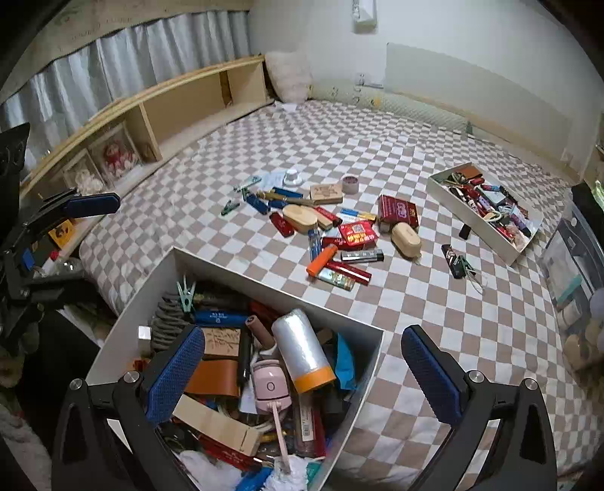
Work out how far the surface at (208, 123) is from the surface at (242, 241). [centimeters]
83.0

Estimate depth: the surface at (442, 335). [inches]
12.2

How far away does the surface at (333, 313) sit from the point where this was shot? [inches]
9.2

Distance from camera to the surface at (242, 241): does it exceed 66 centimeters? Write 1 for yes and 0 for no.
0

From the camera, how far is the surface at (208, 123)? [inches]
35.9

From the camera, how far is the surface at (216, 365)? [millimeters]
242

